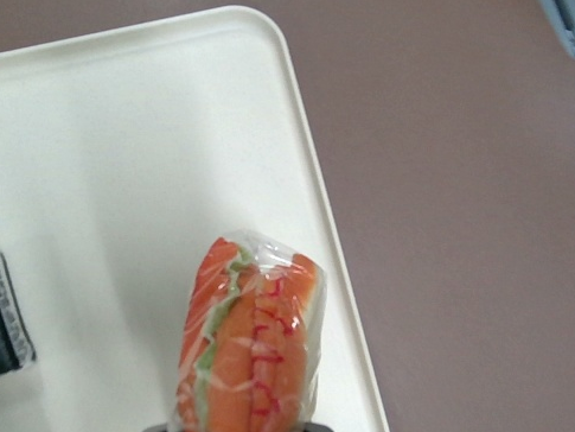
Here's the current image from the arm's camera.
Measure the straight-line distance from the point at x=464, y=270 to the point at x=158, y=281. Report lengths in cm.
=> About 20.3 cm
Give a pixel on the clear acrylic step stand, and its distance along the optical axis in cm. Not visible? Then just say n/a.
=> n/a
